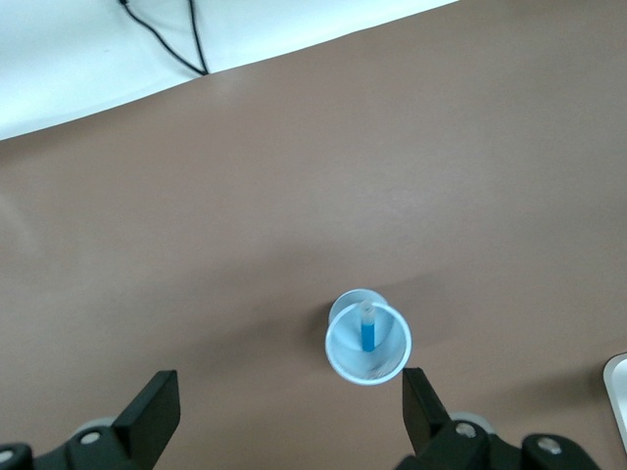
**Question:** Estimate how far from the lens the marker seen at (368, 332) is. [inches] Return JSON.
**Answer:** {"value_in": 17.1}

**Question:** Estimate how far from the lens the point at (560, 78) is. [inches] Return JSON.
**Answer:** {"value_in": 19.1}

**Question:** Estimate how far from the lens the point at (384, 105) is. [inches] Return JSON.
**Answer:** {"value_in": 19.5}

